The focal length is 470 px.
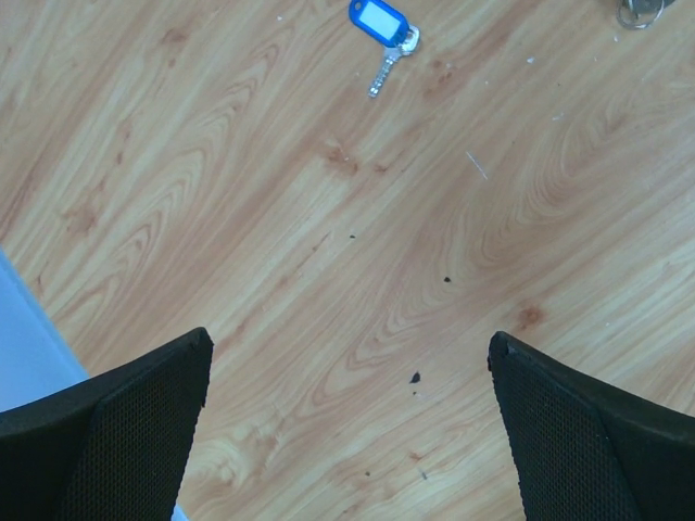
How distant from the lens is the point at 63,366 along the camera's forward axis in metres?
0.49

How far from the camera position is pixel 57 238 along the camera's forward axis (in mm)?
450

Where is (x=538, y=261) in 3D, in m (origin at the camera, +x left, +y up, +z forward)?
(-0.122, 0.000, 0.299)

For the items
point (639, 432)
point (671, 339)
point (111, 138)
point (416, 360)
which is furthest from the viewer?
point (111, 138)

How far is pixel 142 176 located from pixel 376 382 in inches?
10.41

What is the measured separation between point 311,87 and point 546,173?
17.6cm

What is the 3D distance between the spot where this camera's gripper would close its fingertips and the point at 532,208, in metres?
0.20

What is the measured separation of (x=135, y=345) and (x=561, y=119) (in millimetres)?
390

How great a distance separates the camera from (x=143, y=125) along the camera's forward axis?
402mm

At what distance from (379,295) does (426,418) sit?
9.4 centimetres

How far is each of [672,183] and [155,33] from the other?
0.40 metres

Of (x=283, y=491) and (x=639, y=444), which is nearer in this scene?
(x=639, y=444)

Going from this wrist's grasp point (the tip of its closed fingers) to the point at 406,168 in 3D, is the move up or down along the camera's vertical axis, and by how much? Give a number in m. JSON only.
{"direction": "up", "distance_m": 0.083}

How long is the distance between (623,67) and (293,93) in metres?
0.22

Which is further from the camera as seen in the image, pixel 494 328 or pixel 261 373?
pixel 261 373

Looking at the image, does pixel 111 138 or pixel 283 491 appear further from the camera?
pixel 111 138

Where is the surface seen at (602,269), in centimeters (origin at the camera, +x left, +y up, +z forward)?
(-15.6, -0.6, 28.6)

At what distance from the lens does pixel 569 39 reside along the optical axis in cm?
28.2

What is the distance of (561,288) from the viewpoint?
0.29 metres

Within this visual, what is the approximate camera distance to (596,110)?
280 millimetres

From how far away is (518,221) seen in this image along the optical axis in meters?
0.30

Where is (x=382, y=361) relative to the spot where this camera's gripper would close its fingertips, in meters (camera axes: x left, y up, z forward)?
(-0.026, -0.054, 0.193)

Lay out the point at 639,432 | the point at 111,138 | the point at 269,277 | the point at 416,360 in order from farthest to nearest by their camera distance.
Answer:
the point at 111,138 > the point at 269,277 > the point at 416,360 > the point at 639,432

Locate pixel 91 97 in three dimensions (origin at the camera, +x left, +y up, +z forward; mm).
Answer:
(230, 147, 420)

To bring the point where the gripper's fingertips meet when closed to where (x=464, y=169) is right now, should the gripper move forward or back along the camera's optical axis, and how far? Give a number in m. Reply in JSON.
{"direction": "forward", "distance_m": 0.161}

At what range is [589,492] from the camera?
0.272ft

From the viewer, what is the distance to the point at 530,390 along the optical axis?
0.11 m
